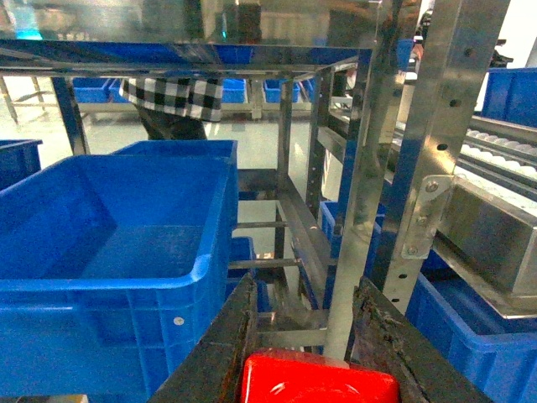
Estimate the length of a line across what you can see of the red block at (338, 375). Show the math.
Real size ≈ 3.2 cm
Endpoints: (242, 375), (390, 375)
Size in the image = 390 − 242 = 148 px
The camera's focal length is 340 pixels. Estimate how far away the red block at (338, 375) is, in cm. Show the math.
Depth = focal length × real size / size in the image = 340 × 3.2 / 148 = 7.4 cm
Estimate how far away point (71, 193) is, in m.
0.666
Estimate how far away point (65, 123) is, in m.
1.022
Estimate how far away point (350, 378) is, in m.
0.071
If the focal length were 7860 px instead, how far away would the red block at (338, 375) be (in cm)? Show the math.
Depth = focal length × real size / size in the image = 7860 × 3.2 / 148 = 169.9 cm
